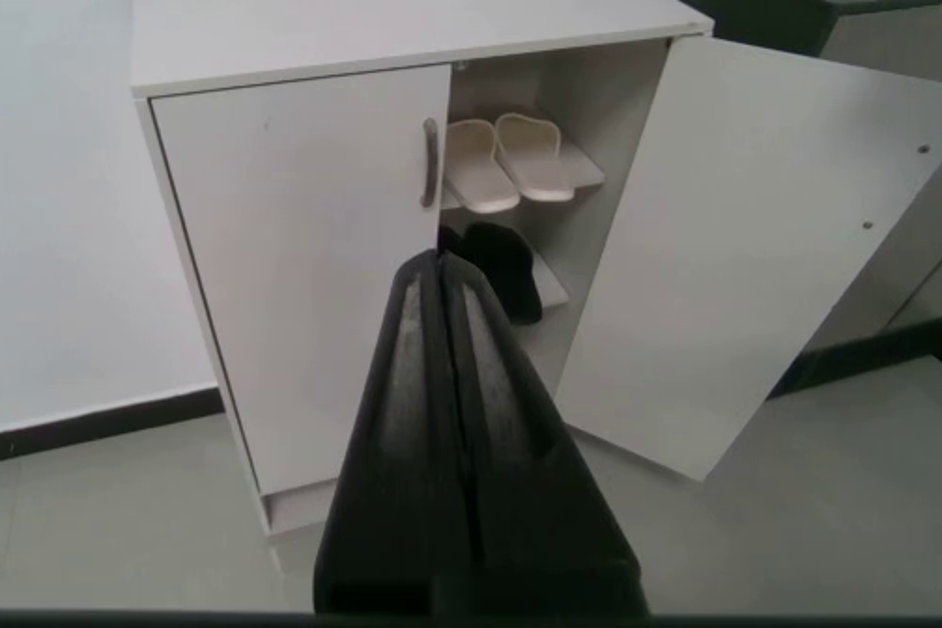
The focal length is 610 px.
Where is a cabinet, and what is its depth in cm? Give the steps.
Pixel: (352, 10)
Endpoints: (184, 257), (939, 162)
Size in the image = √((939 - 184)² + (257 - 162)²) = 761 px
Physical size ≈ 76.6 cm
Distance from the camera = focal length · physical size / size in the image = 610 · 76.6 / 761 = 61.4 cm
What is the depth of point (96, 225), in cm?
93.9
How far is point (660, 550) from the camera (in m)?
1.160
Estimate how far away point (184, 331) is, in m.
1.145
